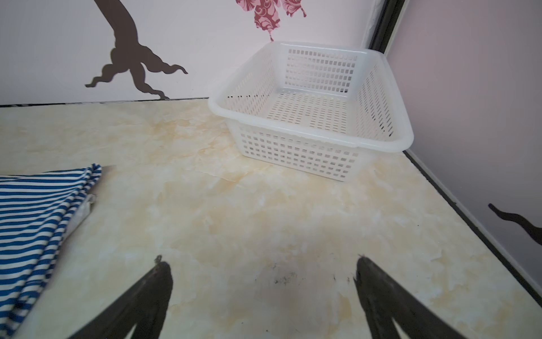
Q: Please determine whether the surface at <380, 48> is closer to the camera than the surface at <427, 260>. True or false?
A: False.
Q: Not the pixel distance, the real one: how far is the surface at <423, 210> from the surface at <380, 48>?
A: 412 mm.
Q: Give me the range from the camera to the surface at <220, 326>.
A: 182 mm.
Q: is the surface at <342, 206> further away than 570 mm from cam
True or false?
A: False.
Q: What's the camera depth reading for the surface at <423, 210>?
A: 269 mm.
Q: Compute the depth of the surface at <336, 305> in camera coordinates.
A: 194 mm.
